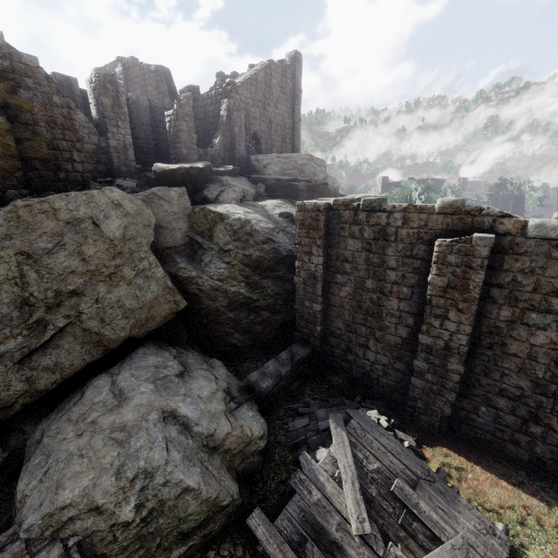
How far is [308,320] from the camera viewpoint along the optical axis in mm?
11961

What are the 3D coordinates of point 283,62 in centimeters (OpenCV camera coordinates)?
(45, -2031, 2616)

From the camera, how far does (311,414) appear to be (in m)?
9.83

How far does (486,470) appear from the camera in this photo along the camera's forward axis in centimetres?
827

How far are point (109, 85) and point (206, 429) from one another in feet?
56.1

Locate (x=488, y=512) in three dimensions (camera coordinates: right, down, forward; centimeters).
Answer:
(535, 595, 712)

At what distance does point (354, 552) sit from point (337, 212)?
9.24 m

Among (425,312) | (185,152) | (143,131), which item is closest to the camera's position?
(425,312)

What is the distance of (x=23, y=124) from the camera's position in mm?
12227

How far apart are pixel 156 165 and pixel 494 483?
18.4 metres

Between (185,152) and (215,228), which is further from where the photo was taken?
(185,152)

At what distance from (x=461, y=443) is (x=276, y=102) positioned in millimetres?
28818

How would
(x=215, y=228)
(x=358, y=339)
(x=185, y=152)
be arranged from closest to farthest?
(x=358, y=339) < (x=215, y=228) < (x=185, y=152)

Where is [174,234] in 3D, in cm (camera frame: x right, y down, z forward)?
(-491, -212, 1316)

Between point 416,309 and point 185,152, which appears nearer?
point 416,309

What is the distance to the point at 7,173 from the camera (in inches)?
465

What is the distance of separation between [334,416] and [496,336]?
5.20 m

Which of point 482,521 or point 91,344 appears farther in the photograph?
point 91,344

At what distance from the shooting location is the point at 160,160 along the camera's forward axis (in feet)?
75.5

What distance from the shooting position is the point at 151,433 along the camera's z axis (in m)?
6.67

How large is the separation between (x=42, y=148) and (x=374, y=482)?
18198 mm

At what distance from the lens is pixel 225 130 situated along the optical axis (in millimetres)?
21766

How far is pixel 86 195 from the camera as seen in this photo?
10.8 m
